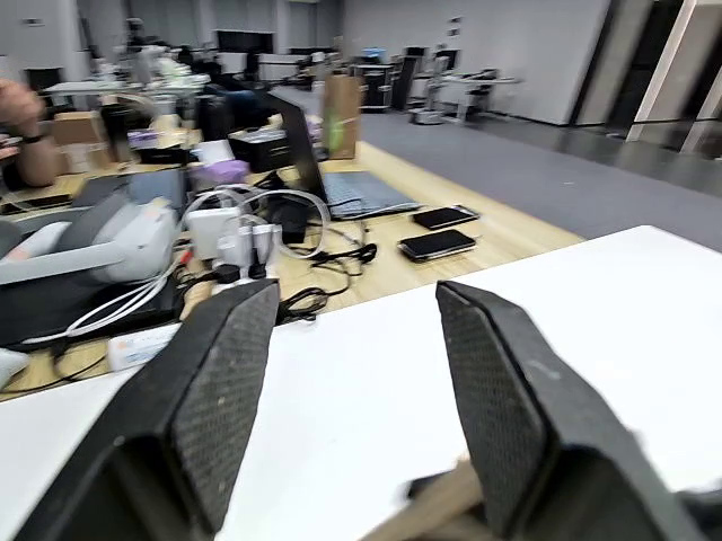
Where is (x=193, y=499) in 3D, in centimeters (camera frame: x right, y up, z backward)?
(-2.8, -3.8, -5.9)

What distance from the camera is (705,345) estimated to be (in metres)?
0.478

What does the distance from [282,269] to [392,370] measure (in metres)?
0.301

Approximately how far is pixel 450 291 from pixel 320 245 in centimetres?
62.7

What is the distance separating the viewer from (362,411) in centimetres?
36.4

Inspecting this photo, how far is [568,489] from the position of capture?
51 mm

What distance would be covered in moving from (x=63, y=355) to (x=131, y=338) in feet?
0.328

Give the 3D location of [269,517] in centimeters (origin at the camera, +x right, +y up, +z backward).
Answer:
(-7.3, -19.3, -27.7)

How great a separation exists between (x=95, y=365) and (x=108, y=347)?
4.1 centimetres

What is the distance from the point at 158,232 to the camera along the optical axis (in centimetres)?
52.5

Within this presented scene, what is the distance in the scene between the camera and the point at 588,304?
0.551 m

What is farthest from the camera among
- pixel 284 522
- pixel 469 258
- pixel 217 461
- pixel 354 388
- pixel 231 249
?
pixel 469 258

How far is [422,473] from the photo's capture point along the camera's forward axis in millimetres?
313

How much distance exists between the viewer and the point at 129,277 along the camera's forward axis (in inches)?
18.68

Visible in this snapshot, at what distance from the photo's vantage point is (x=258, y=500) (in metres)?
0.287

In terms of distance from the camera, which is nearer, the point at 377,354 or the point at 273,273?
the point at 377,354

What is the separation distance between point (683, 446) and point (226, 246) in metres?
0.605

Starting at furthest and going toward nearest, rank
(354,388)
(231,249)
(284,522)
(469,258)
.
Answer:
(469,258) → (231,249) → (354,388) → (284,522)

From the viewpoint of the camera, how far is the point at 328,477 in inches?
12.03

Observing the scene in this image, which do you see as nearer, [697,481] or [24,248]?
[697,481]

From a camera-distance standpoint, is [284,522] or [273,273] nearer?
[284,522]

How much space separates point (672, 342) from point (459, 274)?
1.027ft

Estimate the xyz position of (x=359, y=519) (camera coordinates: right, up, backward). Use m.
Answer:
(0.000, -0.196, -0.279)
